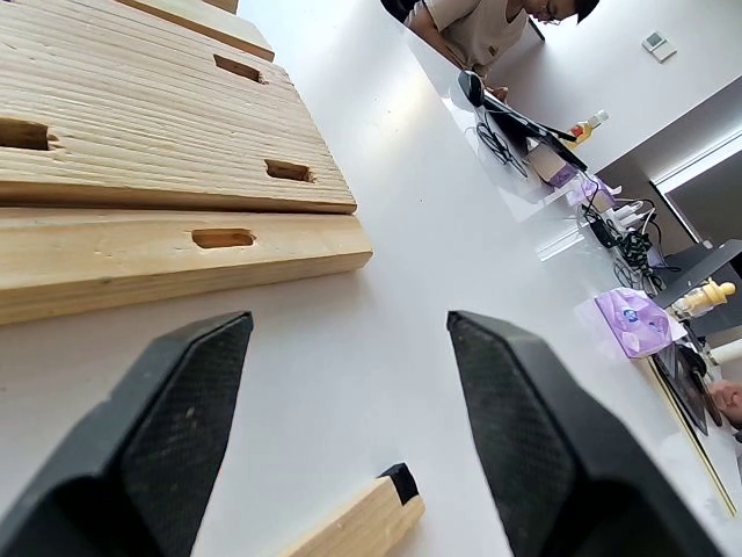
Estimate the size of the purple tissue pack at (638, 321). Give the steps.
True size ≈ 11.8 cm
Endpoints: (619, 288), (656, 351)
Size in pixels = √((656 - 619)² + (351 - 288)²) = 73 px
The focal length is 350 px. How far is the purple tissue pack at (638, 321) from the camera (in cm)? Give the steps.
Distance from the camera = focal length · true size / size in pixels = 350 · 11.8 / 73 = 56.6 cm
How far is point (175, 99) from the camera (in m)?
0.183
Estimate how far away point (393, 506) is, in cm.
16.5
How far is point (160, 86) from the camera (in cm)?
18.0
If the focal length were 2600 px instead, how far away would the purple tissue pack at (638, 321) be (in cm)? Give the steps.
Distance from the camera = focal length · true size / size in pixels = 2600 · 11.8 / 73 = 420.3 cm
